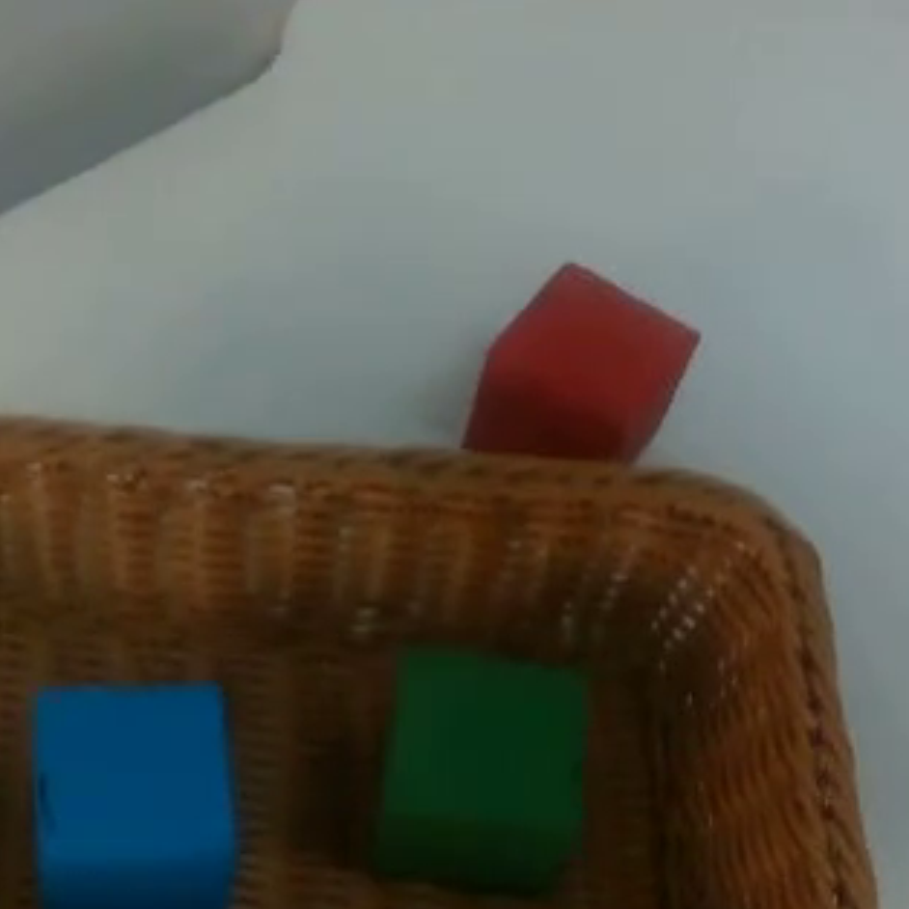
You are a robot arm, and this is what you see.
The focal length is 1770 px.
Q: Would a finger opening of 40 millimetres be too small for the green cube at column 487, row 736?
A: yes
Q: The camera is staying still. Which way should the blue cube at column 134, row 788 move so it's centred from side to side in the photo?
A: right
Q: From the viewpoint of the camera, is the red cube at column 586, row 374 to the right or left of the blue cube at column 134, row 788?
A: right
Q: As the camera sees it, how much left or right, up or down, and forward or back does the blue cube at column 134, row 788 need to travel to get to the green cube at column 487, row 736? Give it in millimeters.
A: right: 89; up: 13; forward: 18
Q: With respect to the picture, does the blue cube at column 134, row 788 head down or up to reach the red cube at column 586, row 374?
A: up
